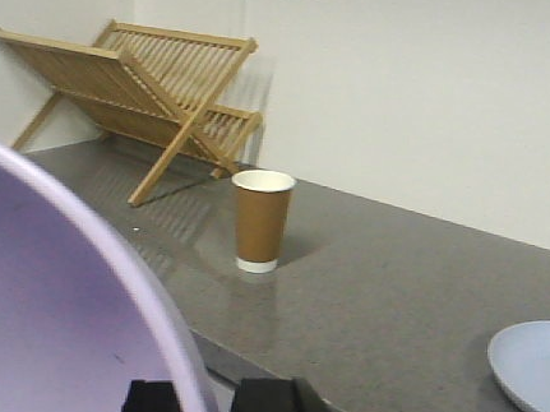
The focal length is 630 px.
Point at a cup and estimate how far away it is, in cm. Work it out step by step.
Pixel: (262, 189)
Edges: (264, 170), (264, 272)
Size in the image = 272 - 170 = 102 px
Real size: about 14.7 cm
Depth = focal length * real size / size in the image = 630 * 14.7 / 102 = 90.8 cm
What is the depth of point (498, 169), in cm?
103.6
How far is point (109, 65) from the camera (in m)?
1.084
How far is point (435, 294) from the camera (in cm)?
87.0
